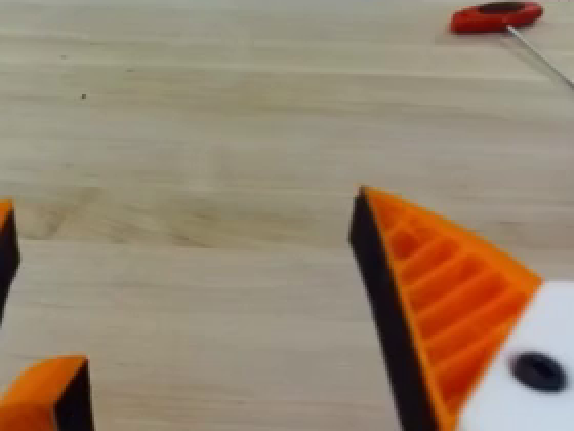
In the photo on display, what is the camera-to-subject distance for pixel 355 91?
0.529m

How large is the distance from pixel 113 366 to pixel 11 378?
46 millimetres

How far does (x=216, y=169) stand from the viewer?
0.451 metres

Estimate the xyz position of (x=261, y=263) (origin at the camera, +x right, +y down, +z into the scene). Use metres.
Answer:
(-0.014, 0.025, 0.397)

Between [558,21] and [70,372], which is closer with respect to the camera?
[70,372]

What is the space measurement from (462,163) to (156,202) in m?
0.189

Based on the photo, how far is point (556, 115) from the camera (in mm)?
525

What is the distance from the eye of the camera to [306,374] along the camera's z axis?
1.150 feet

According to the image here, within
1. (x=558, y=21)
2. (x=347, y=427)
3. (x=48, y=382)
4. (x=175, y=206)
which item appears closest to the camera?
(x=48, y=382)

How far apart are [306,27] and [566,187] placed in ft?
0.756

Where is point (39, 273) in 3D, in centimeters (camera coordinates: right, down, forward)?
(-12.7, 3.1, 37.5)

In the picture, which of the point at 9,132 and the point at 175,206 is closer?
the point at 175,206

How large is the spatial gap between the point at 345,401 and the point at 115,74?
0.958 feet

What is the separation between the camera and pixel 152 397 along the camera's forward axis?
33.1 cm

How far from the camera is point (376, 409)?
342mm

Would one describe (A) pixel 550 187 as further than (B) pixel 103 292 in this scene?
Yes

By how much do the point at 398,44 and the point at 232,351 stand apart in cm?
31.9

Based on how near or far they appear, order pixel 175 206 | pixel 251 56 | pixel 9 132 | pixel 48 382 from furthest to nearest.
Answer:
1. pixel 251 56
2. pixel 9 132
3. pixel 175 206
4. pixel 48 382

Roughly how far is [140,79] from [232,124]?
8.3 centimetres

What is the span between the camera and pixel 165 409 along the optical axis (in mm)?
327

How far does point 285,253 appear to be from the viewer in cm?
40.6

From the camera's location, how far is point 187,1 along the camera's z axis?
24.01 inches

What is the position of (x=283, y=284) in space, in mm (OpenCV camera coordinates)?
(-3, 35, 390)
